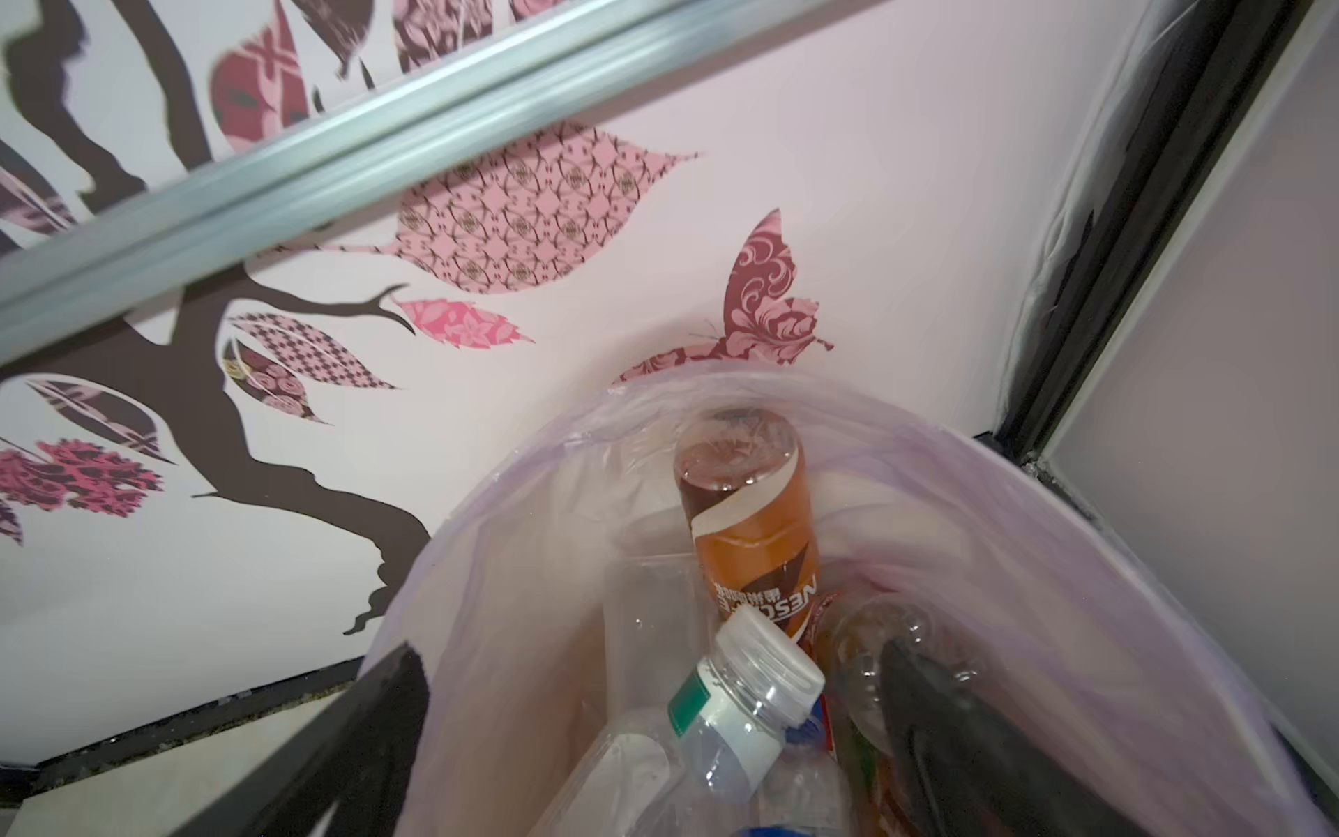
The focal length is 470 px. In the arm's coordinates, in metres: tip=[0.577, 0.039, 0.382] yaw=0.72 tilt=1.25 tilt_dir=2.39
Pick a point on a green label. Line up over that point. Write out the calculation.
Green label: pixel (690, 699)
Where the gripper would land: (729, 759)
Error right in the picture ≈ -0.012 m
Error up in the picture ≈ 0.017 m
Picture right, in the arm's axes = (cos(yaw), sin(yaw)) = (cos(0.72), sin(0.72)) = (0.752, 0.659)
Picture up, in the arm's axes = (-sin(yaw), cos(yaw)) = (-0.659, 0.752)
Move = error right × picture right + error up × picture up = -0.012 × (0.752, 0.659) + 0.017 × (-0.659, 0.752) = (-0.020, 0.005) m
New position = tip + move = (0.577, 0.039) + (-0.020, 0.005) = (0.557, 0.044) m
Distance to move = √((-0.020)² + 0.005²) = 0.021 m
Lined up already (within 0.02 m)? 0.021 ≥ 0.02, so no
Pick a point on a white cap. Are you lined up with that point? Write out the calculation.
White cap: pixel (778, 672)
Where the gripper would land: (729, 759)
Error right in the picture ≈ 0.023 m
Error up in the picture ≈ 0.021 m
Picture right, in the arm's axes = (cos(yaw), sin(yaw)) = (cos(0.72), sin(0.72)) = (0.752, 0.659)
Picture up, in the arm's axes = (-sin(yaw), cos(yaw)) = (-0.659, 0.752)
Move = error right × picture right + error up × picture up = 0.023 × (0.752, 0.659) + 0.021 × (-0.659, 0.752) = (0.003, 0.031) m
New position = tip + move = (0.577, 0.039) + (0.003, 0.031) = (0.580, 0.070) m
Distance to move = √(0.003² + 0.031²) = 0.031 m
Lined up (within 0.02 m)? 0.031 ≥ 0.02, so no
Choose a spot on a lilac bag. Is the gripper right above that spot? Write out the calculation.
Lilac bag: pixel (932, 518)
Where the gripper would land: (729, 759)
Error right in the picture ≈ 0.096 m
Error up in the picture ≈ 0.073 m
Picture right, in the arm's axes = (cos(yaw), sin(yaw)) = (cos(0.72), sin(0.72)) = (0.752, 0.659)
Picture up, in the arm's axes = (-sin(yaw), cos(yaw)) = (-0.659, 0.752)
Move = error right × picture right + error up × picture up = 0.096 × (0.752, 0.659) + 0.073 × (-0.659, 0.752) = (0.024, 0.118) m
New position = tip + move = (0.577, 0.039) + (0.024, 0.118) = (0.601, 0.157) m
Distance to move = √(0.024² + 0.118²) = 0.120 m
Lined up (within 0.02 m)? 0.120 ≥ 0.02, so no
